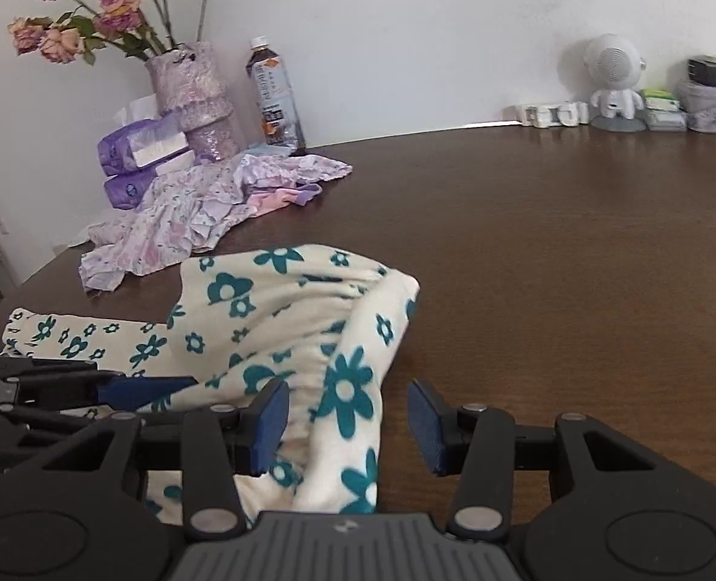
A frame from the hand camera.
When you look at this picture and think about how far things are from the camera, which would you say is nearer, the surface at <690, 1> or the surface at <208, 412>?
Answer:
The surface at <208, 412>
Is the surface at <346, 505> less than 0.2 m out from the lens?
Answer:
Yes
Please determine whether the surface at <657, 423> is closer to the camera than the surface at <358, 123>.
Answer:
Yes
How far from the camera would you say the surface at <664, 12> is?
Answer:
0.440 m
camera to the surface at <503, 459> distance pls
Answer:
0.075 m
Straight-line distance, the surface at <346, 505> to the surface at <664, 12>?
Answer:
0.706 m
